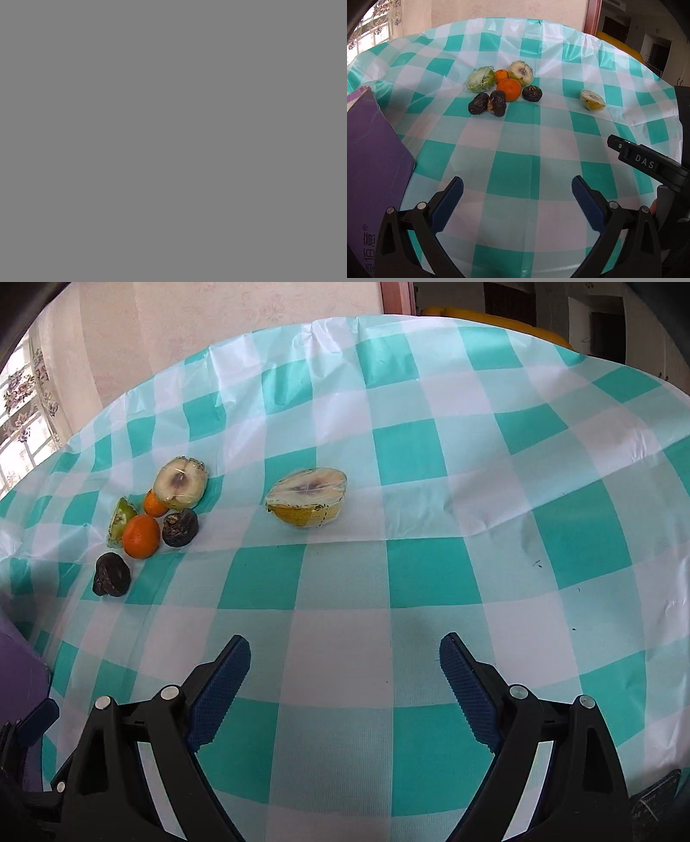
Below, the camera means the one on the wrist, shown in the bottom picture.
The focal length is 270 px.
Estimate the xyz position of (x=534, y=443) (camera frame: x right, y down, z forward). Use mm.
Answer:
(141, -94, 146)

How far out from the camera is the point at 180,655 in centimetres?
14.2

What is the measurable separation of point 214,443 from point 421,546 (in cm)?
26.5

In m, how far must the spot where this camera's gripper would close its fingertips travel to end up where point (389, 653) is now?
0.023

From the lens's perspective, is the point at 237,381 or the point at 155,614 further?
the point at 237,381

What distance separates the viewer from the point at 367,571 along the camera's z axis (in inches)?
6.67

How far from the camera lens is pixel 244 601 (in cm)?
16.5

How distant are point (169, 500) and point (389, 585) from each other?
242 millimetres

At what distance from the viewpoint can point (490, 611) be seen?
14.0 cm

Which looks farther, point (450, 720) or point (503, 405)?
point (503, 405)

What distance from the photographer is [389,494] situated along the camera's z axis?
0.209 meters

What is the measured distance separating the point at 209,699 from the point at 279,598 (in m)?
0.097

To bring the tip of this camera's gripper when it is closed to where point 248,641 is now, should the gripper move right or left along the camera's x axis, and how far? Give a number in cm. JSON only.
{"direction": "left", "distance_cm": 5.9}

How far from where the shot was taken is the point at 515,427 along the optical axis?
6.63 inches

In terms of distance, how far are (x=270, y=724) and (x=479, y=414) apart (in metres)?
0.274

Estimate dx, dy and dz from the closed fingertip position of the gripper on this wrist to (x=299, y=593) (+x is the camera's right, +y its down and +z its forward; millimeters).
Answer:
(-31, -21, 36)

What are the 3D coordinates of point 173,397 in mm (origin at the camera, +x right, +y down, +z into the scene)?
(-220, -218, 232)

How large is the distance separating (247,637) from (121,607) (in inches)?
5.82

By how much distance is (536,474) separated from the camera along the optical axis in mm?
137

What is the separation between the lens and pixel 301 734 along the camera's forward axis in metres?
0.110

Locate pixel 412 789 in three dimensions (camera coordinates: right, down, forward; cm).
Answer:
(3.0, 10.0, 8.6)

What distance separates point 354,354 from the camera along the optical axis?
0.210 meters

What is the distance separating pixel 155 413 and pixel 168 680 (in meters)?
0.333

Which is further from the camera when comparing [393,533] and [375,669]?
[393,533]

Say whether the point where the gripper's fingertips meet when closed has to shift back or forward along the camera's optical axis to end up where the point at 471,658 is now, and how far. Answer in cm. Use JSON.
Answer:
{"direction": "back", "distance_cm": 4.4}

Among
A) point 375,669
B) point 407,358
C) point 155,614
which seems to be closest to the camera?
point 375,669

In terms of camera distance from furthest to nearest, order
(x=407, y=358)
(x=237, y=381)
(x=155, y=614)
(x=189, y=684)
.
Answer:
(x=237, y=381), (x=407, y=358), (x=155, y=614), (x=189, y=684)
